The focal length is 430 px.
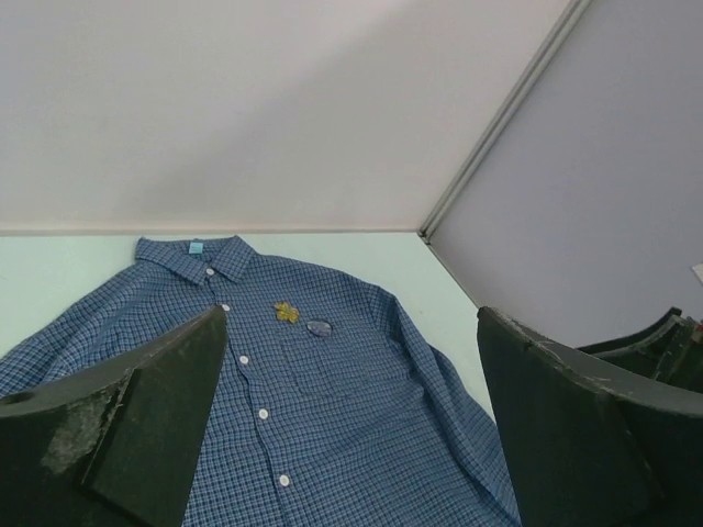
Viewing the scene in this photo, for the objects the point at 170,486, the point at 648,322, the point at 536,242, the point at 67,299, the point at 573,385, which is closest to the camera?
the point at 573,385

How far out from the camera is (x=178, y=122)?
2.003 feet

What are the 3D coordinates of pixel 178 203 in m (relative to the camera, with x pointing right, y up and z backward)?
(-0.294, 0.105, -0.710)

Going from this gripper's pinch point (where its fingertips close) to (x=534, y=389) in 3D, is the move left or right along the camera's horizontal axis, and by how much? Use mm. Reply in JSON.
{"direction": "right", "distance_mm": 45}

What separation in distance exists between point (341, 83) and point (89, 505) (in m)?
0.712

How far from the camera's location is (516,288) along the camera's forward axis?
0.972 metres

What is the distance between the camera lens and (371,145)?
0.834 meters

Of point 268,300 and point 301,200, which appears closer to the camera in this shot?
point 268,300

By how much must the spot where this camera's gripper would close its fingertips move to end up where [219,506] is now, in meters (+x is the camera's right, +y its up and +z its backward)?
(-0.139, -0.231, -0.291)

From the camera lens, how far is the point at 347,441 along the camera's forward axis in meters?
0.566

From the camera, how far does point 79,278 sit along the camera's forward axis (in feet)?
1.909

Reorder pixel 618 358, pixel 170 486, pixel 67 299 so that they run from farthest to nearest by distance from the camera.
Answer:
pixel 67 299, pixel 618 358, pixel 170 486

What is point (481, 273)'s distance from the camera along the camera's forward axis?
104.1cm

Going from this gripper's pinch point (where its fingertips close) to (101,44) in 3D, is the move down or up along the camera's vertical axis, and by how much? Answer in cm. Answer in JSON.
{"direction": "up", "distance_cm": 27.9}

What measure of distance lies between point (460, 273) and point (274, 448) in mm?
707

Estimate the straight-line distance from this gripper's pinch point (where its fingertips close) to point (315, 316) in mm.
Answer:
570

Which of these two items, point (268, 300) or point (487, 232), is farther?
point (487, 232)

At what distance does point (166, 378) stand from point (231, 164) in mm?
653

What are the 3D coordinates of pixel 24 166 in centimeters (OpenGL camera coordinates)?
(-42.9, 13.1, -55.1)

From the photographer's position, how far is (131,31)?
50.2 cm

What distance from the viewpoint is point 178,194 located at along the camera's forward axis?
0.698 meters

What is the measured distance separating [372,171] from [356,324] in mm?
337

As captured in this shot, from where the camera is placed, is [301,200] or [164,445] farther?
[301,200]

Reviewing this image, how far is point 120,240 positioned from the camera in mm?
663

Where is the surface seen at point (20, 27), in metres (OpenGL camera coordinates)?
(-0.357, 0.254, -0.454)

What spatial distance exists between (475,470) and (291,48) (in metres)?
0.657

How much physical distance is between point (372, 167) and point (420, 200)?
0.214 meters
